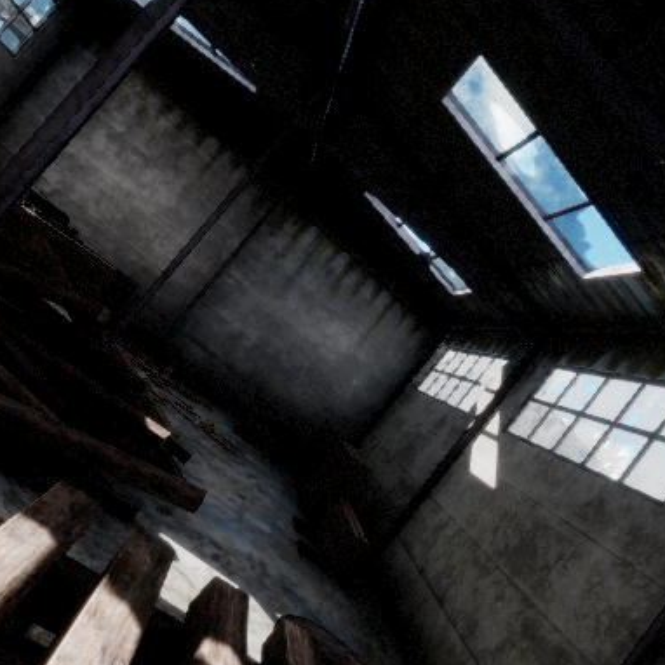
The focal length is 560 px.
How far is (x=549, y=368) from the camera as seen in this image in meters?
12.9

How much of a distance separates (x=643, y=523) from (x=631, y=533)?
23 cm

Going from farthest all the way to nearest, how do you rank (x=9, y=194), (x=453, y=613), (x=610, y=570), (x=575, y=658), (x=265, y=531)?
(x=265, y=531), (x=453, y=613), (x=610, y=570), (x=575, y=658), (x=9, y=194)

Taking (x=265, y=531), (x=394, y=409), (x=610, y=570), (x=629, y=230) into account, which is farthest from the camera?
(x=394, y=409)

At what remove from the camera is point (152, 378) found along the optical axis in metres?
16.9

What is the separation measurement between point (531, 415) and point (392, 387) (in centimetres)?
2360

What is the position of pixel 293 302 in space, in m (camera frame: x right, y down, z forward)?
(-1.32, -1.03, 21.30)

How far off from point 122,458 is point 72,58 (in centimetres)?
1751

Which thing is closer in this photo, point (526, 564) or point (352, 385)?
point (526, 564)

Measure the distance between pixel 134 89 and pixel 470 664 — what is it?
65.7 ft

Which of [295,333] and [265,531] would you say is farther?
[295,333]

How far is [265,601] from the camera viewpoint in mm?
8362

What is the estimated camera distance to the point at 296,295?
21.3 metres

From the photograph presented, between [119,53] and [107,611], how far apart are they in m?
4.24

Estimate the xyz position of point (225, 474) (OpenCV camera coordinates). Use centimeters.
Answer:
(-242, 335, 1313)

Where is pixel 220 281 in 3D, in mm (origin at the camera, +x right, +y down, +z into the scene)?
(-3855, -1716, 20996)

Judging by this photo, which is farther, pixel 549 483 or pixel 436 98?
pixel 436 98

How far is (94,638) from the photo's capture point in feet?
6.95

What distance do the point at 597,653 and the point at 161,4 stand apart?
27.3 ft

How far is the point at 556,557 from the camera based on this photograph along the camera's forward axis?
325 inches

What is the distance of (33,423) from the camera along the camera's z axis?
702 cm

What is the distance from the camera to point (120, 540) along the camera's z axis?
24.1 ft

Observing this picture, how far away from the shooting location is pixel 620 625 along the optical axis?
641 cm
